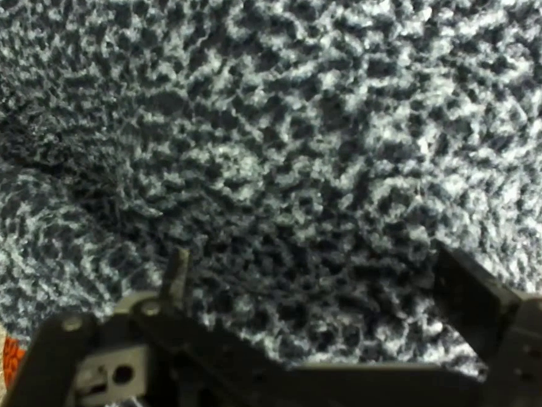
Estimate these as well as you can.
How far away does the fleece at pixel x=259, y=137 sit from the point where this was shot? Write 'absent' for anything that's not in the picture.
Roughly 17.4 cm.
What's the distance to the point at x=374, y=102 from the camera position?
Roughly 16.7 cm.
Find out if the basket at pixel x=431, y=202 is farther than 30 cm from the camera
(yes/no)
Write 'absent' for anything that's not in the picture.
absent
